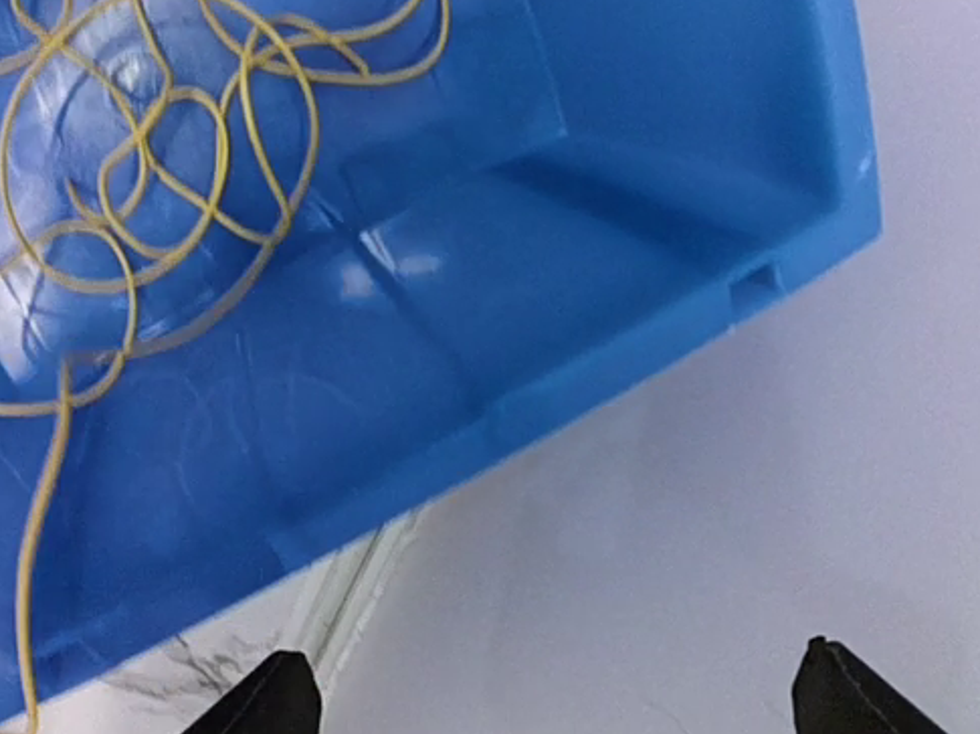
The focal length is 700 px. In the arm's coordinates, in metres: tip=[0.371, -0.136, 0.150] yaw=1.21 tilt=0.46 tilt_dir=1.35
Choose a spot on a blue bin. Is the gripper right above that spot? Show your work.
Blue bin: at (643, 158)
Going straight down, the gripper lands at: (360, 363)
Offset right in the picture: about 0.067 m
Offset up in the picture: about 0.060 m
Picture right, in the arm's axes = (cos(yaw), sin(yaw)) = (cos(1.21), sin(1.21)) = (0.353, 0.936)
Picture up, in the arm's axes = (-sin(yaw), cos(yaw)) = (-0.936, 0.353)
Move = offset right * picture right + offset up * picture up = 0.067 * (0.353, 0.936) + 0.060 * (-0.936, 0.353) = (-0.033, 0.084) m
Goal = tip + move = (0.371, -0.136) + (-0.033, 0.084) = (0.338, -0.052) m
Distance to move = sqrt((-0.033)^2 + 0.084^2) = 0.090 m
Lined up (within 0.02 m)? 0.090 >= 0.02, so no
